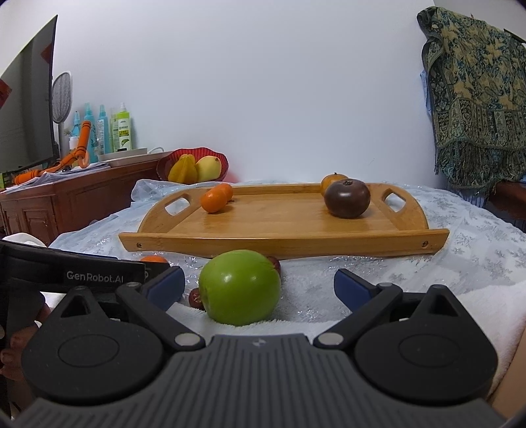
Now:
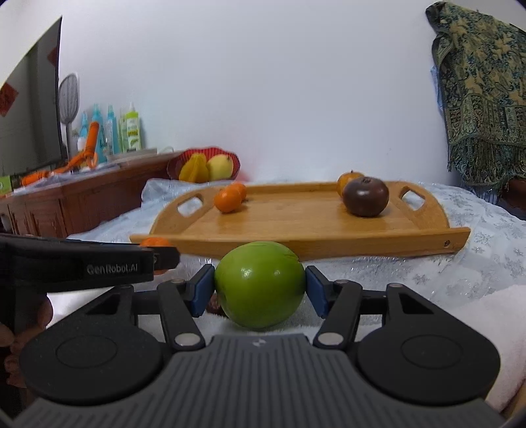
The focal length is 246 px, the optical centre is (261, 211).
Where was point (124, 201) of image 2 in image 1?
[114, 199]
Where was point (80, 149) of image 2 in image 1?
[71, 148]
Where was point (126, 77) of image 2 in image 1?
[118, 76]
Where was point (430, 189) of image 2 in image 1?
[415, 192]
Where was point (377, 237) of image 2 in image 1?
[355, 237]
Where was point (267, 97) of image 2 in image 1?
[257, 99]
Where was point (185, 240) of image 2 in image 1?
[171, 237]
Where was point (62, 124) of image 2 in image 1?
[55, 123]
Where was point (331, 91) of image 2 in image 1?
[320, 94]
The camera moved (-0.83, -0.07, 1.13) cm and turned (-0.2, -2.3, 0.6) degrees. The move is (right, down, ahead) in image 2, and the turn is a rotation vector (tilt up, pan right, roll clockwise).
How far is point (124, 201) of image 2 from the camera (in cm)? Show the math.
Same point in image 1: (114, 199)
Lens distortion: too large to triangulate
Depth ~ 54.3 cm
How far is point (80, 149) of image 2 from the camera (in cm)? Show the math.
Same point in image 1: (71, 148)
Lens distortion: too large to triangulate
Depth ~ 62.3 cm
